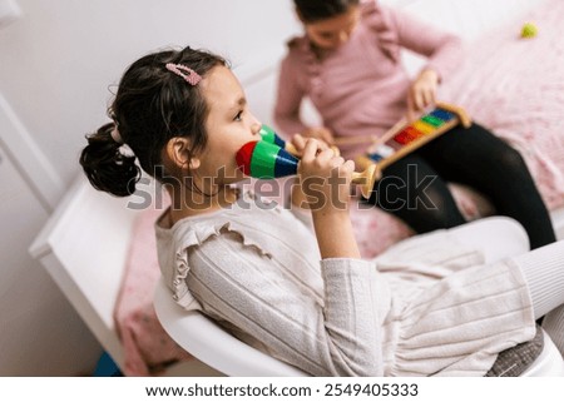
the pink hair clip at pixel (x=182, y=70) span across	0.6 in
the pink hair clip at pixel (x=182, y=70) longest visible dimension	1.9 in
